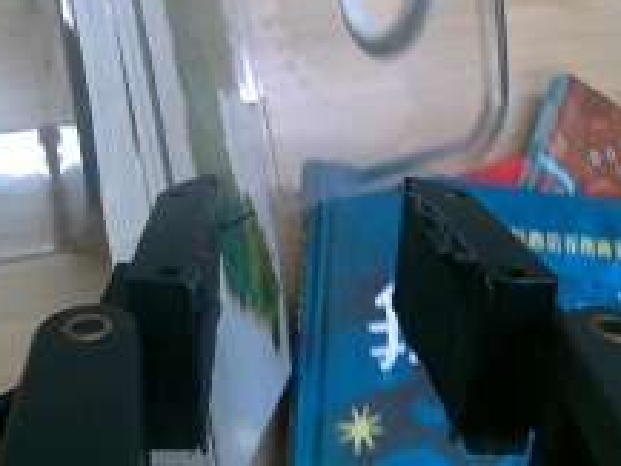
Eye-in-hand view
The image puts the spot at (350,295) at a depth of 23.9 cm.
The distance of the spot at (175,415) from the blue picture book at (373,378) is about 16.8 cm.
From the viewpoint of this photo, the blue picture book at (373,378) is 24.0 cm away.
